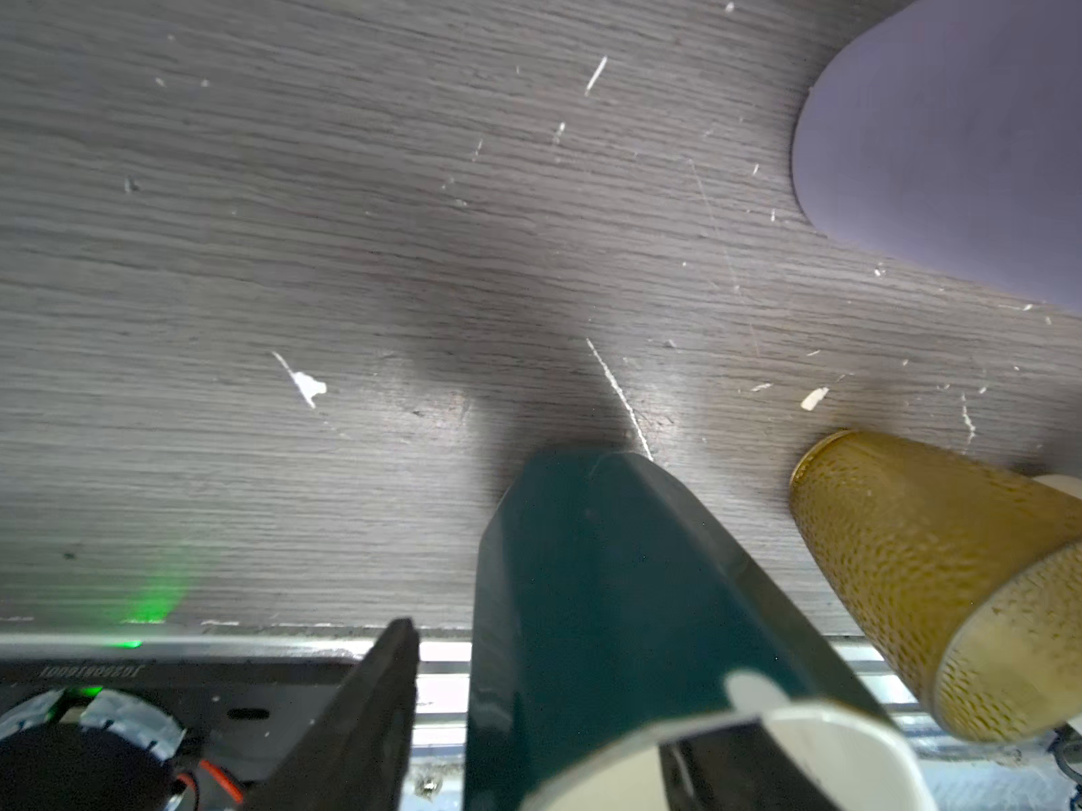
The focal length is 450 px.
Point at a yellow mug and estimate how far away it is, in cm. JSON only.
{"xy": [997, 584], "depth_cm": 11.2}
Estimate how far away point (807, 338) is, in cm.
16.5
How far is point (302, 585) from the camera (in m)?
0.172
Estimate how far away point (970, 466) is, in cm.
14.4
